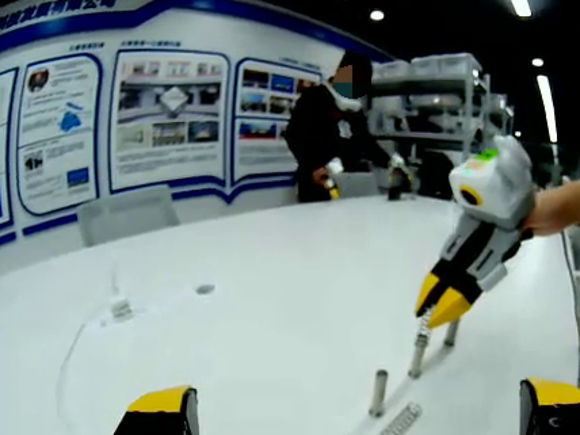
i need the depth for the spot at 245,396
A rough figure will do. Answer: about 26 cm
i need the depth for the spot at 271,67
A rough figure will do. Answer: about 238 cm
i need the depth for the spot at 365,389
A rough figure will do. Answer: about 26 cm
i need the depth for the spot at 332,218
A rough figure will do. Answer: about 108 cm
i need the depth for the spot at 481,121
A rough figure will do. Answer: about 211 cm
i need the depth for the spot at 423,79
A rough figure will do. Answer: about 222 cm
